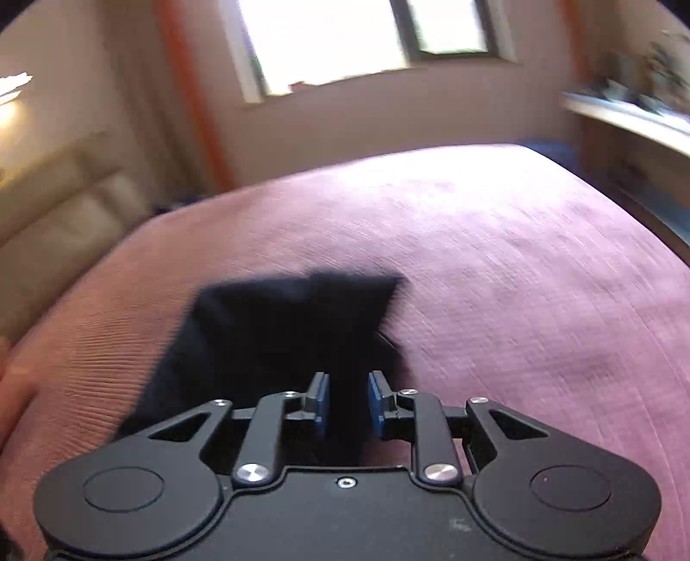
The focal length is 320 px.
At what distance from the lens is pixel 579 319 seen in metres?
0.33

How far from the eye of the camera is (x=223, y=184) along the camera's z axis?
205.5cm

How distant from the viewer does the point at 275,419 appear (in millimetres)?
78

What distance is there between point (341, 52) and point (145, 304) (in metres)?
1.90

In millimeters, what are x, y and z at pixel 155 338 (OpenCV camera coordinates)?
(-339, 60, 495)

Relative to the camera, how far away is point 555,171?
79.1cm

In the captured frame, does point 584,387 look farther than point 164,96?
No

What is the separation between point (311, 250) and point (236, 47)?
6.224 feet

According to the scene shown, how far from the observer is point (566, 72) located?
1261mm

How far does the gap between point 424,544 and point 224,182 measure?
2376mm

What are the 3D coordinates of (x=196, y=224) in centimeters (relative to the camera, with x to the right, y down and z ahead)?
(-54.8, -29.1, 104.9)

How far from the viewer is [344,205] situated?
0.81 meters

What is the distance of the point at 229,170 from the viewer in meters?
2.06

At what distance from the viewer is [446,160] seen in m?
1.02

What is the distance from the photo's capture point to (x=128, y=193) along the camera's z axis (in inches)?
54.79

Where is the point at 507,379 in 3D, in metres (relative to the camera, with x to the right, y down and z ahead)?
(0.161, 0.076, 0.290)

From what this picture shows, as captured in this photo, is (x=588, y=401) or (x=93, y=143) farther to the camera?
(x=93, y=143)

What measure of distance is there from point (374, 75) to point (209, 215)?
4.430 feet

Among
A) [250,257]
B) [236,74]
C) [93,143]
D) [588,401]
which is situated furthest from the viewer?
[236,74]

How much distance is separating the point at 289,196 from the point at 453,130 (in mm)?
1314

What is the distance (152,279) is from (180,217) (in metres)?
0.61

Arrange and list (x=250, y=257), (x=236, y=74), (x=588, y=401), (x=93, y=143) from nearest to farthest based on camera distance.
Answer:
1. (x=588, y=401)
2. (x=250, y=257)
3. (x=93, y=143)
4. (x=236, y=74)
